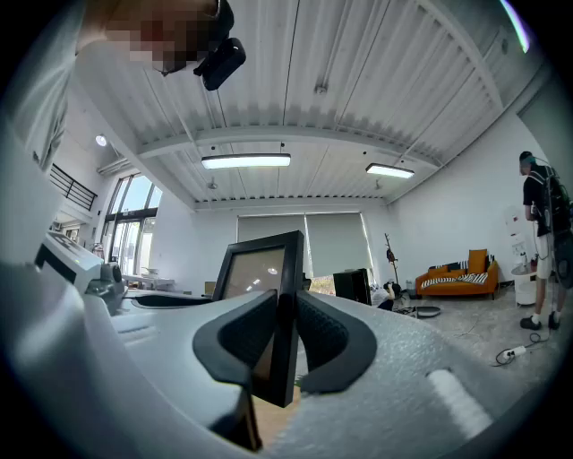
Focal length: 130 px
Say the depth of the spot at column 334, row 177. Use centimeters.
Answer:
around 248.1 cm
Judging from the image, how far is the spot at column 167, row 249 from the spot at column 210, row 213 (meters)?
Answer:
around 1.332 m
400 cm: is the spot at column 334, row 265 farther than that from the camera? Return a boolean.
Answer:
false
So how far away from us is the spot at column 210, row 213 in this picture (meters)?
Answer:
around 2.952 m
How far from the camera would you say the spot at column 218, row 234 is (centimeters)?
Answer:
around 284.3 cm
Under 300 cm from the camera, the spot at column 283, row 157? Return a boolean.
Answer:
true
